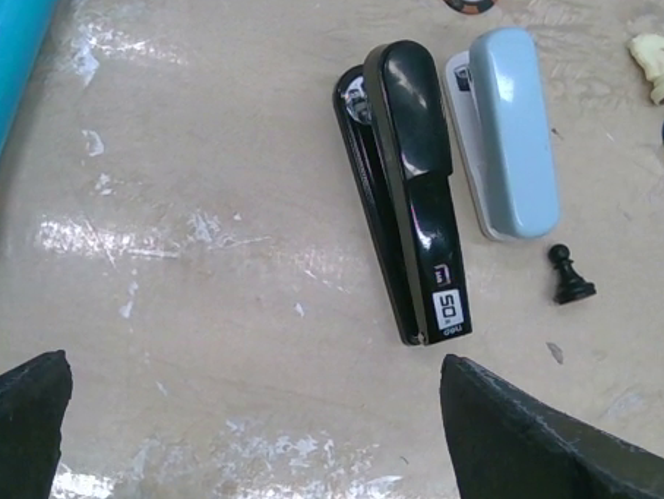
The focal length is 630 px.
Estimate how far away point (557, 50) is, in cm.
36.1
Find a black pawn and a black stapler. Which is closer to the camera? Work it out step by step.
Black pawn: pixel (574, 289), depth: about 33.9 cm
Black stapler: pixel (389, 101), depth: about 27.8 cm
Compare the depths: 27.8 < 33.9
Closer: black stapler
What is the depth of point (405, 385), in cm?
34.0
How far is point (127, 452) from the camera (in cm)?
32.0
